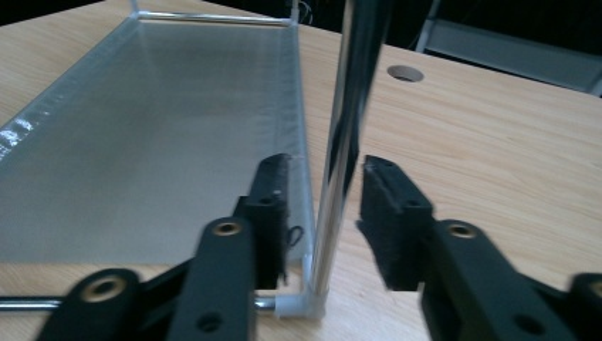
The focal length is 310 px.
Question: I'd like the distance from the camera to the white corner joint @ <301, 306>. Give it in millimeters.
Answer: 172

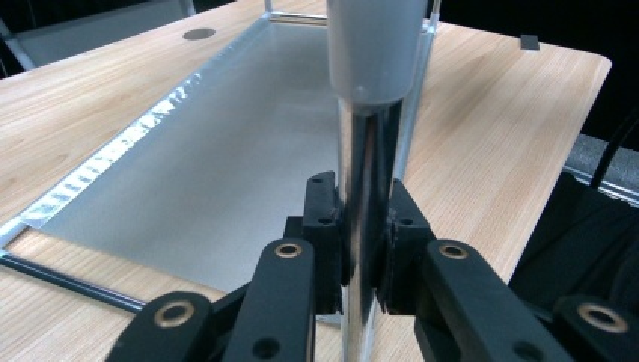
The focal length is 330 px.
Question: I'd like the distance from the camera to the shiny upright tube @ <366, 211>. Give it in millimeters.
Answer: 73

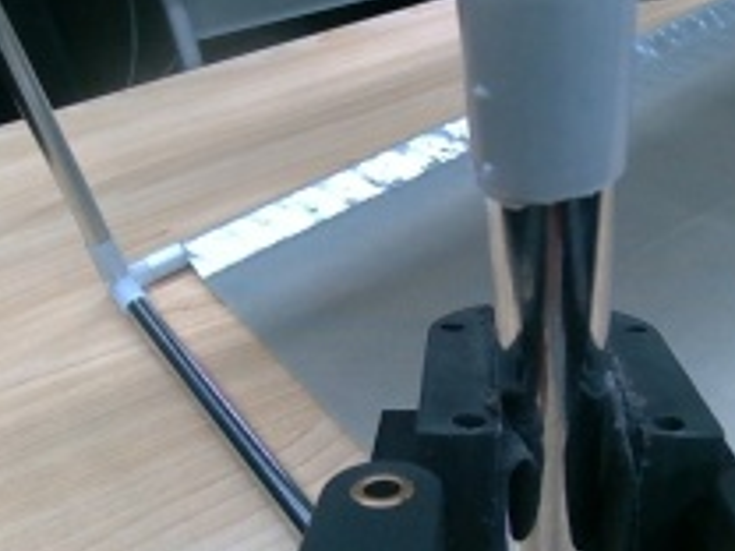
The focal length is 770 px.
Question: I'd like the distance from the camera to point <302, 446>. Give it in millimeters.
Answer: 252

